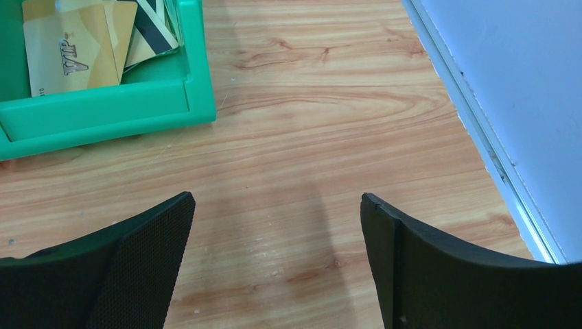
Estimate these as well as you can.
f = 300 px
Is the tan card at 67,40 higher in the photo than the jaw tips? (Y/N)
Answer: Y
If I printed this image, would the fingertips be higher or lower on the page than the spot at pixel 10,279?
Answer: higher
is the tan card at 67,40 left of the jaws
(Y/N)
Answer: Y
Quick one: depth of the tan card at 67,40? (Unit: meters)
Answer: approximately 0.199 m
